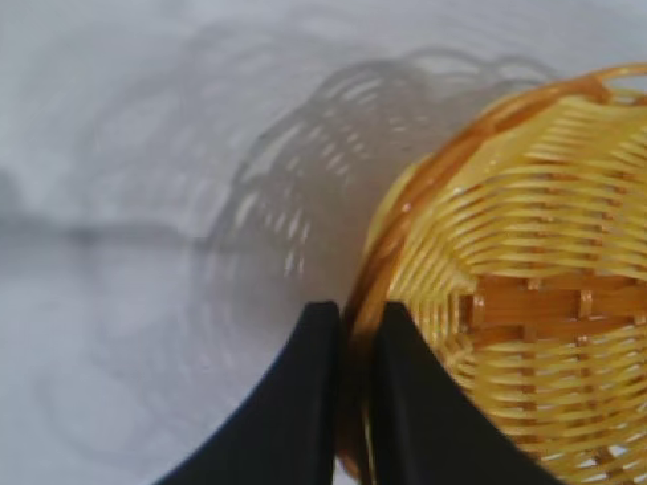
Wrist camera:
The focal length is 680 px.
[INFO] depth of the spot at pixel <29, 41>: 5.2 inches.
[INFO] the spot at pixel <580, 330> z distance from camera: 6.9 inches.
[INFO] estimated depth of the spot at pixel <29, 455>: 5.7 inches.
